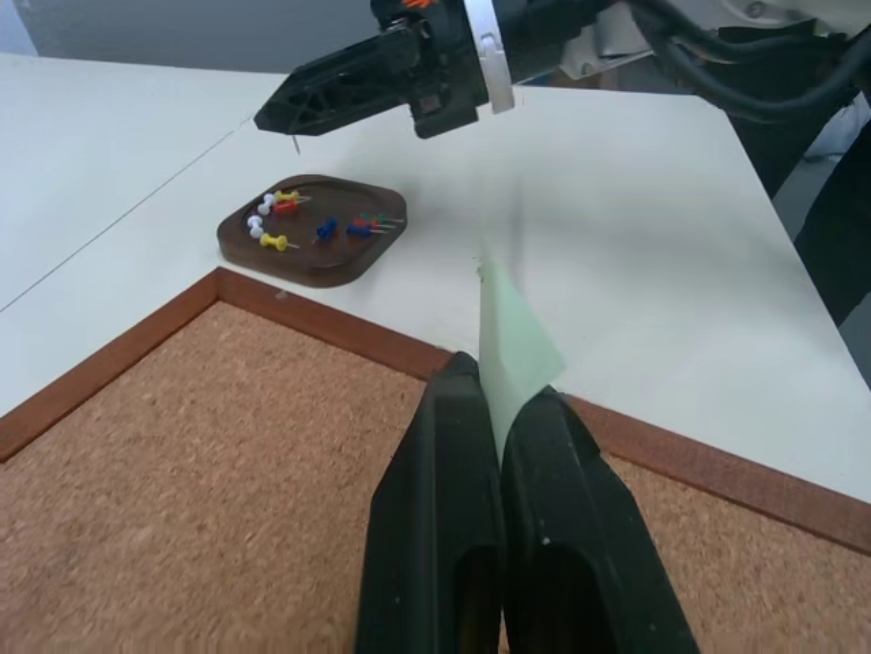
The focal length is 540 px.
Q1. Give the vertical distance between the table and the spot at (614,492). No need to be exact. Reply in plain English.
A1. It's 0.10 m up.

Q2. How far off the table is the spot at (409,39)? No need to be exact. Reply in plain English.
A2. Its height is 0.11 m.

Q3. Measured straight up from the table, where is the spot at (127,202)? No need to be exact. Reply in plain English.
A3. It's 0.00 m up.

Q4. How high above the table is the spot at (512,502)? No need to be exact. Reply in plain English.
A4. Its height is 0.10 m.

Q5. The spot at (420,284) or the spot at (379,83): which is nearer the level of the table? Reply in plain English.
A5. The spot at (420,284) is lower.

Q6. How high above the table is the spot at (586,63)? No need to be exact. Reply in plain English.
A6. It's 0.10 m up.

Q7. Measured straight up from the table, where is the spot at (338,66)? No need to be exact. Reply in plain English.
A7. Its height is 0.10 m.

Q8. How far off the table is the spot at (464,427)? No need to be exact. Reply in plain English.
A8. Its height is 0.10 m.

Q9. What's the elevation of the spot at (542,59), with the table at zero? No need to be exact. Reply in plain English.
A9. It's 0.10 m up.

